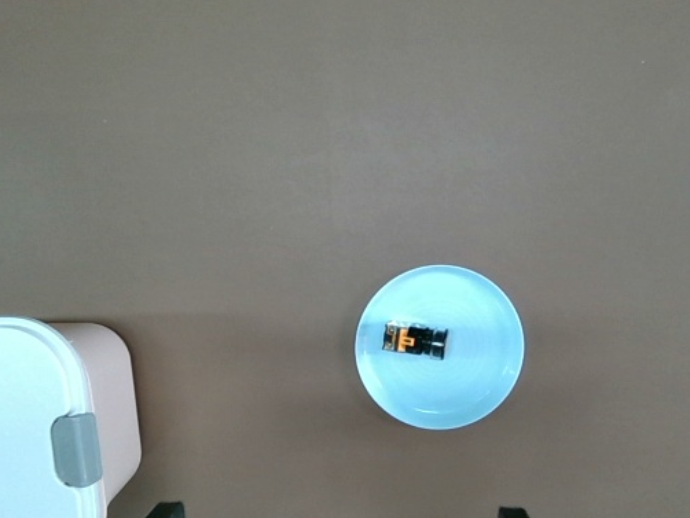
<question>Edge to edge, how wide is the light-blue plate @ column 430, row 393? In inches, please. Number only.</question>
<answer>7.2</answer>
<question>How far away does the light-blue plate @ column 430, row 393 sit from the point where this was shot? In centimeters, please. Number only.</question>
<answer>61.0</answer>
